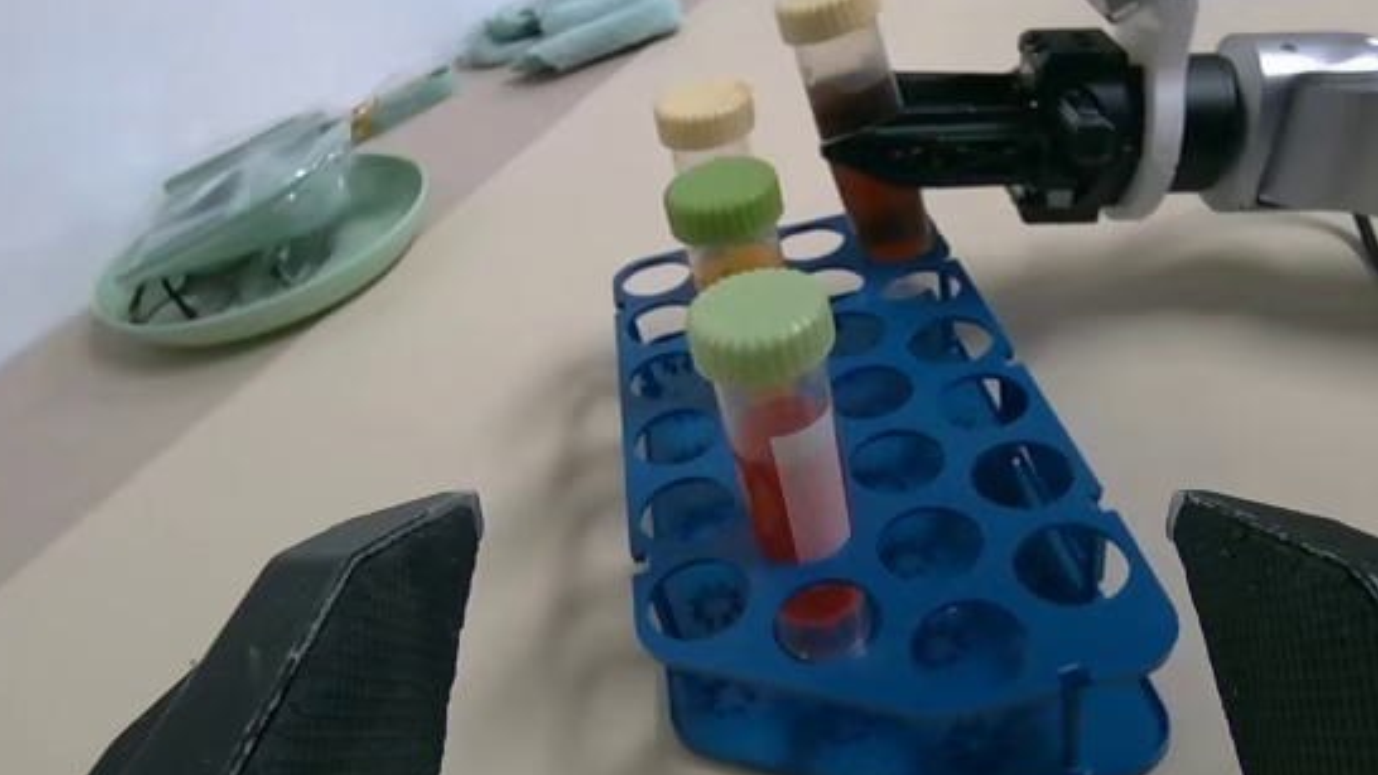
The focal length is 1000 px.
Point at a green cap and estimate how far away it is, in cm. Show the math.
Position in the image: (765, 324)
Edge pixels: (691, 344), (831, 312)
Size in the image = sqrt((831 - 691)**2 + (344 - 312)**2) = 144 px
Physical size ~ 3.2 cm
Depth = focal length * physical size / size in the image = 1000 * 3.2 / 144 = 22.2 cm
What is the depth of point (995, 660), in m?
0.229
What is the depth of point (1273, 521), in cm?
8.5
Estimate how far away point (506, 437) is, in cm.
40.0
